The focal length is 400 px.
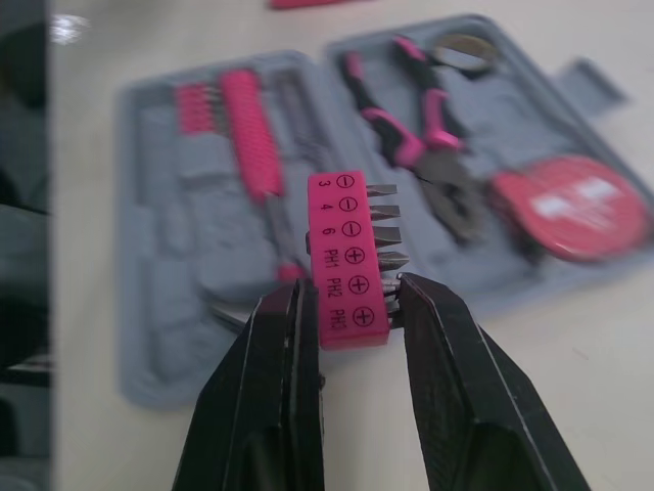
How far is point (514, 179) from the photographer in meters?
0.196

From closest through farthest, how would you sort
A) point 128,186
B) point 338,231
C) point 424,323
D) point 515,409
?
point 515,409 < point 424,323 < point 338,231 < point 128,186

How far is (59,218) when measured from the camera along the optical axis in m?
0.213

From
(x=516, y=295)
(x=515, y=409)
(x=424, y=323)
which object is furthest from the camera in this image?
(x=516, y=295)

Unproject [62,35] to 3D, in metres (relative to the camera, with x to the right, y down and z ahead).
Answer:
(-0.209, -0.163, 0.312)

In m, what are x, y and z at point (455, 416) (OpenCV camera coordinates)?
(0.019, 0.027, 0.062)

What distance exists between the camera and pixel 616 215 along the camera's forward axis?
7.11 inches

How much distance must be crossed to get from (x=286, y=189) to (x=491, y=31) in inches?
7.08

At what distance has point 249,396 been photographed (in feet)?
0.199

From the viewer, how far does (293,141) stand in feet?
0.748

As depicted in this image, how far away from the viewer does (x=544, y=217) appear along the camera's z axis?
18.2cm

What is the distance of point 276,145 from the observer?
0.219 m

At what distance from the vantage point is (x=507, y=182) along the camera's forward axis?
0.642 ft

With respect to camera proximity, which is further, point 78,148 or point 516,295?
point 78,148

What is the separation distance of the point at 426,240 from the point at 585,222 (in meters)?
0.070

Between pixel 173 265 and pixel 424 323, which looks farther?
pixel 173 265

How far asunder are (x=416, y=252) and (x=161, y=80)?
19.2cm

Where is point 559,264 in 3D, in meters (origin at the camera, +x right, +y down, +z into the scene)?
(0.101, 0.009, 0.177)

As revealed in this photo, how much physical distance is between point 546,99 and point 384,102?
92mm

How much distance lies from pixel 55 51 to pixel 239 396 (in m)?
0.351

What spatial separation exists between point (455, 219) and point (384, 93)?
9.9 cm

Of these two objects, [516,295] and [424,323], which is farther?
[516,295]

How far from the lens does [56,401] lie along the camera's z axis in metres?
0.164
